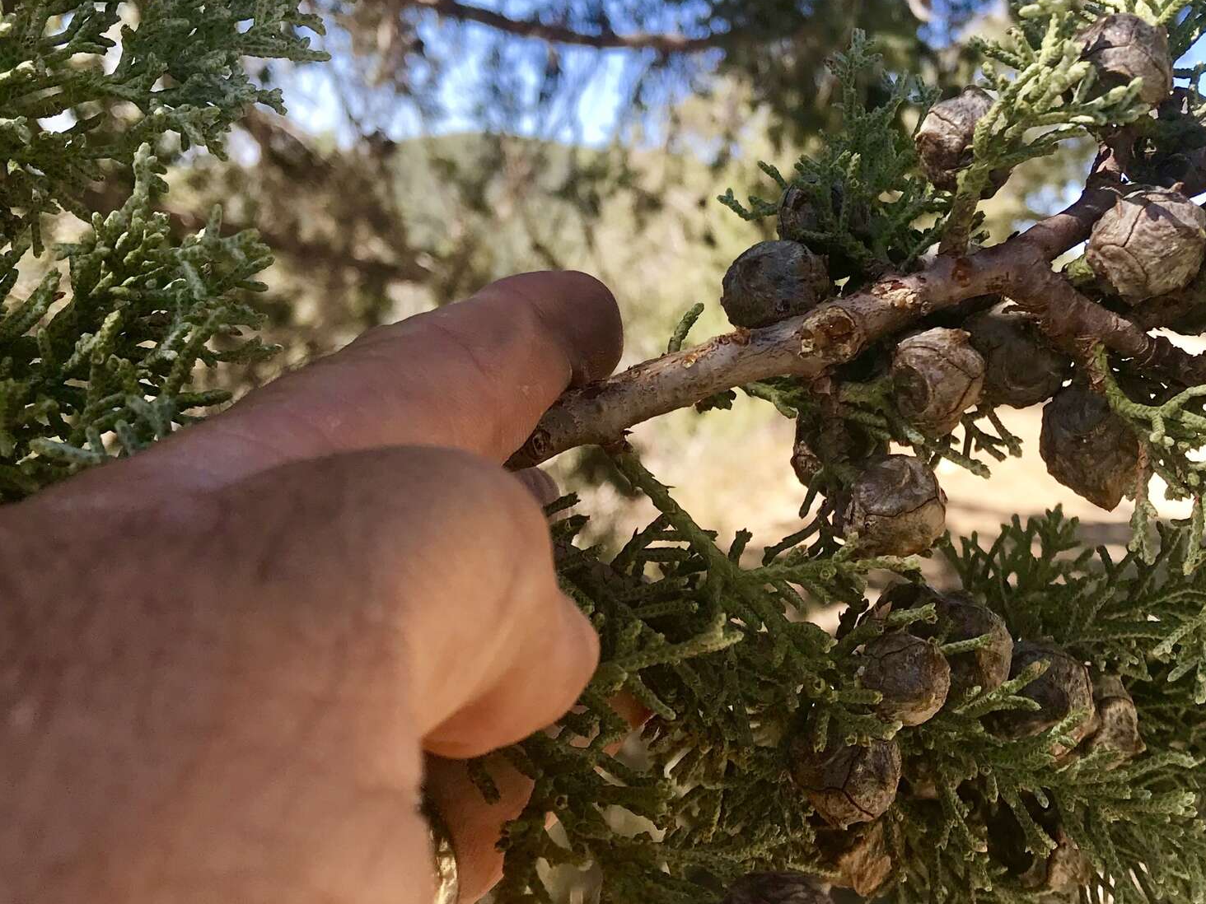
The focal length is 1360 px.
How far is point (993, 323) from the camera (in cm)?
24.9
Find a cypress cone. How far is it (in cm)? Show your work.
Position in the image: (955, 631)
Edge pixels: (893, 584), (1007, 672)
Apparent span = √((1007 − 893)² + (672 − 584)²) = 144 px
Real span ≈ 2.6 cm
Distance = focal length × real span / apparent span = 1360 × 2.6 / 144 = 24.6 cm
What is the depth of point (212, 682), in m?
0.132
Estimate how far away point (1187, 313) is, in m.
0.248
